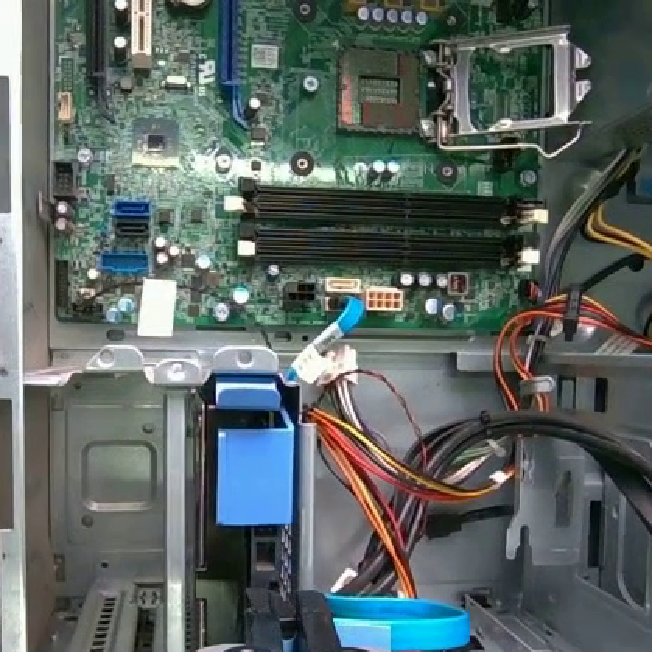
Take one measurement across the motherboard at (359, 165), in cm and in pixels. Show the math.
Physical span ≈ 24.5 cm
Endpoints: (52, 165), (537, 165)
Span in pixels = 537 - 52 = 485 px
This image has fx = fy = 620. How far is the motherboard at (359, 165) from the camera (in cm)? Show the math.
Distance from the camera = focal length × physical span / span in pixels = 620 × 24.5 / 485 = 31.3 cm
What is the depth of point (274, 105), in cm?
30.4
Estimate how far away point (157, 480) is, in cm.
32.3
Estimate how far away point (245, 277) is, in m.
0.305
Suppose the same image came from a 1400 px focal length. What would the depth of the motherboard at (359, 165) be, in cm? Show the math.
Distance from the camera = focal length × physical span / span in pixels = 1400 × 24.5 / 485 = 70.7 cm
